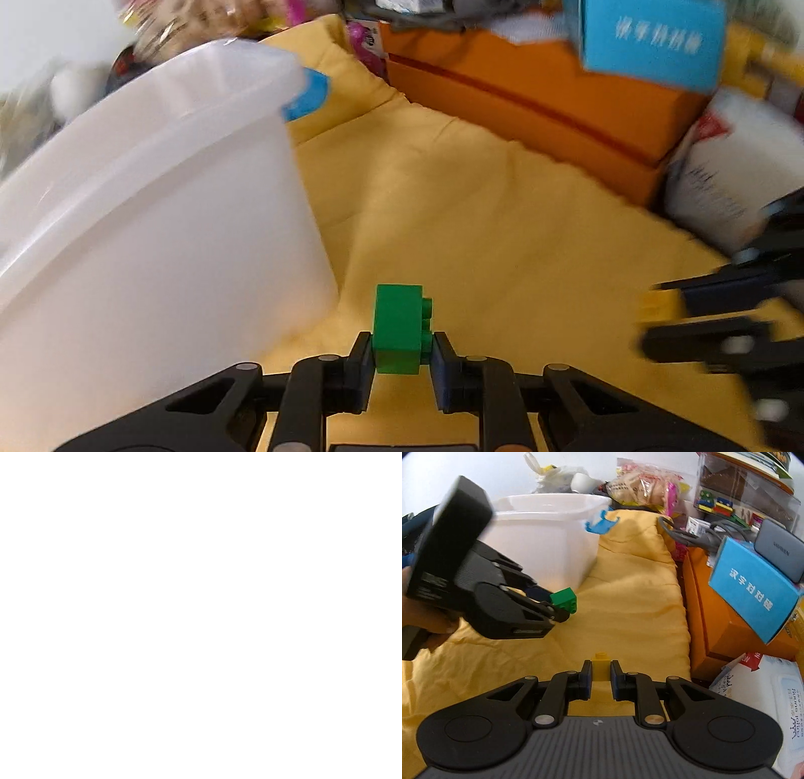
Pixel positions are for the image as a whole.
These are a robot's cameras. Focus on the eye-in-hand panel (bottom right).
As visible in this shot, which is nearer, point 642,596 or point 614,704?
point 614,704

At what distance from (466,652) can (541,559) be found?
17.5 centimetres

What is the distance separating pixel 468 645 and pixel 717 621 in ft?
1.04

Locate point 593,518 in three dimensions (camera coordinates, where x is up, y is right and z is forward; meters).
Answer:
(0.144, -0.011, 0.233)

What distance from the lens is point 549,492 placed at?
21.93 inches

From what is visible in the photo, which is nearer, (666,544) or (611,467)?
(666,544)

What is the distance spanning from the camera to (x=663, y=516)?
339 mm

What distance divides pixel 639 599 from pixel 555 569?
14.0 centimetres

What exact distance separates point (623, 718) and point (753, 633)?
0.17 m

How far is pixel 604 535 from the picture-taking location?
0.42 meters

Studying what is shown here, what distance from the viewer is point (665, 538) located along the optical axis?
0.36m

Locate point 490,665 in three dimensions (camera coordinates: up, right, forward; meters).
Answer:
(-0.054, -0.137, 0.198)

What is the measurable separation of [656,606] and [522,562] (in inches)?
8.83

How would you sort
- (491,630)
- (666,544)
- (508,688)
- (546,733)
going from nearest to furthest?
1. (546,733)
2. (508,688)
3. (491,630)
4. (666,544)

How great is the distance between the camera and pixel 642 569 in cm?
35.9

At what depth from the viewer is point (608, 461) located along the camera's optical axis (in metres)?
0.51

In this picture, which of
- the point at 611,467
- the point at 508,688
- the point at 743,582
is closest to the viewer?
the point at 508,688

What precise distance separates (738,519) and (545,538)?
45.4cm

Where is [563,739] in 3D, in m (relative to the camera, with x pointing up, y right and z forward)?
(-0.035, -0.011, 0.048)

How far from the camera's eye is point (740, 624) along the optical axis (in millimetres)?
146

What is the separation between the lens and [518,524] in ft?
0.72

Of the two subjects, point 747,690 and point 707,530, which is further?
point 707,530

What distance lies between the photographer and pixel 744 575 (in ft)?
0.46
